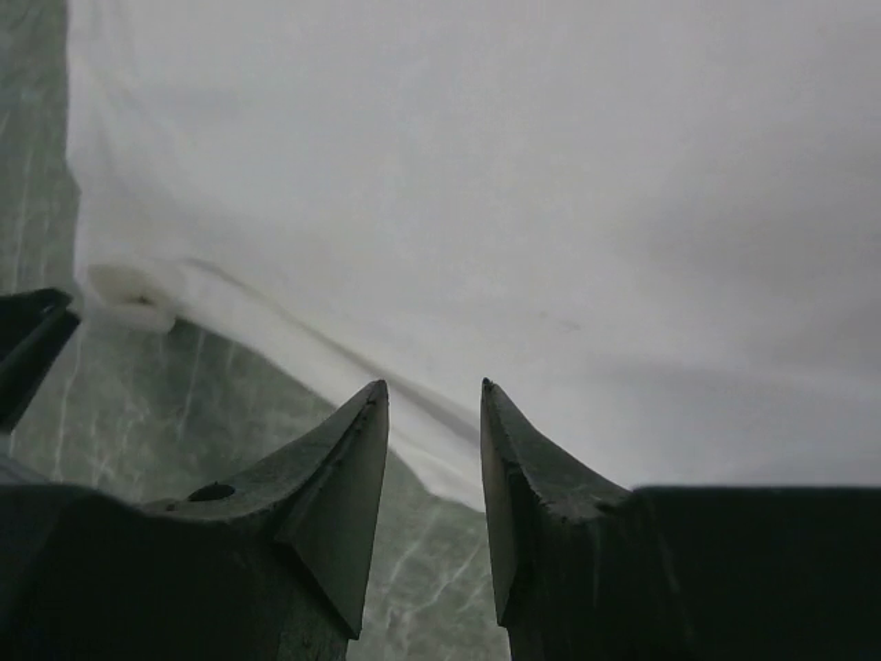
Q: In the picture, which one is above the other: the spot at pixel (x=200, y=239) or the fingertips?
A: In the picture, the spot at pixel (x=200, y=239) is above the fingertips.
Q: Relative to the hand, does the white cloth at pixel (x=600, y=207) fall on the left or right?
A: Right, no doubt.
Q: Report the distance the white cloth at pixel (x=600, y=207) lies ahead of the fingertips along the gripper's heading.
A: I'd say 11 cm.
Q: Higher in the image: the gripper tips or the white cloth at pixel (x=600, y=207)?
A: In the image, the white cloth at pixel (x=600, y=207) appears higher than the gripper tips.
